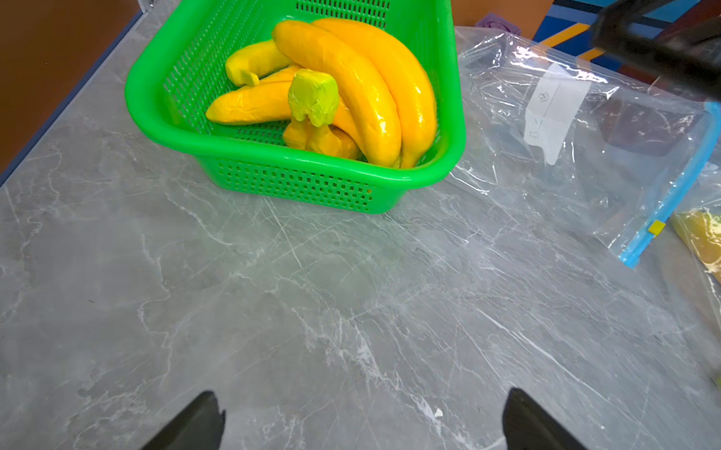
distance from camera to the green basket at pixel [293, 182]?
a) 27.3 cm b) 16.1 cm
a
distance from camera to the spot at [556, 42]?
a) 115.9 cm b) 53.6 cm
b
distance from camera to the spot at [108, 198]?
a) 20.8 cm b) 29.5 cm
b
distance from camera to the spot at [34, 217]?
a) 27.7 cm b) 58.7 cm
a
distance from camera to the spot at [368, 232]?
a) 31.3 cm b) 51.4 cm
a
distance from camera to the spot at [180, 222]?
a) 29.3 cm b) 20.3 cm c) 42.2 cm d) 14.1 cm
a
